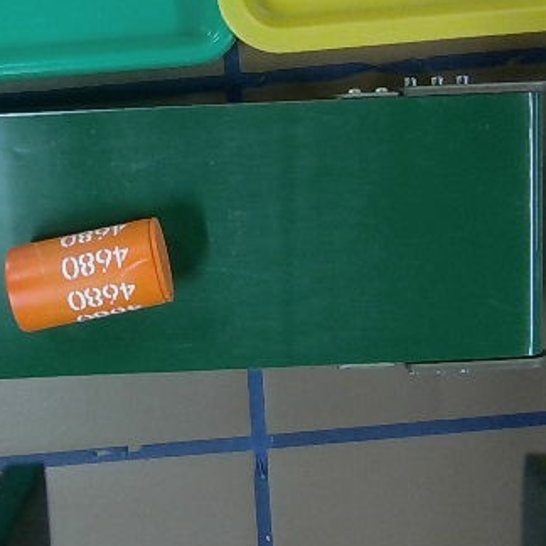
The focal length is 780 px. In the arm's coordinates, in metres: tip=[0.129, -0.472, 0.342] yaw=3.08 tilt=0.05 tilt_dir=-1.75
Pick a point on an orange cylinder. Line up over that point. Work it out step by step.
Orange cylinder: at (81, 277)
Where the gripper would land: (242, 268)
Offset right in the image ≈ -0.085 m
Offset up in the image ≈ 0.001 m
Image right, in the arm's axes = (cos(yaw), sin(yaw)) = (cos(3.08), sin(3.08)) = (-0.998, 0.062)
Image up, in the arm's axes = (-sin(yaw), cos(yaw)) = (-0.062, -0.998)
Move = offset right · image right + offset up · image up = -0.085 · (-0.998, 0.062) + 0.001 · (-0.062, -0.998) = (0.085, -0.006) m
New position = tip + move = (0.129, -0.472) + (0.085, -0.006) = (0.214, -0.478) m
Length of the move = √(0.085² + (-0.006)²) = 0.085 m
Lined up already (within 0.02 m)? 0.085 ≥ 0.02, so no
